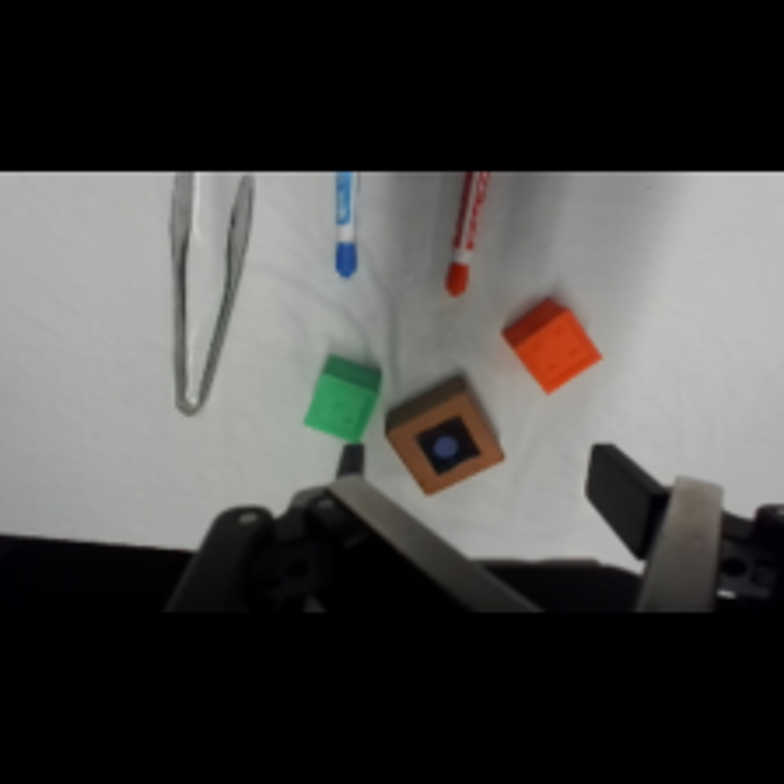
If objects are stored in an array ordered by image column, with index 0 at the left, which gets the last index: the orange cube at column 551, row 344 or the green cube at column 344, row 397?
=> the orange cube
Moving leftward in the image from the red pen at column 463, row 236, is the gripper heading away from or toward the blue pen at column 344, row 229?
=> toward
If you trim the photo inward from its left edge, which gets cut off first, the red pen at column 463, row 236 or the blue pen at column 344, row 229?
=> the blue pen
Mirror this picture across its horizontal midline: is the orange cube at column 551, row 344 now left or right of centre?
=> right
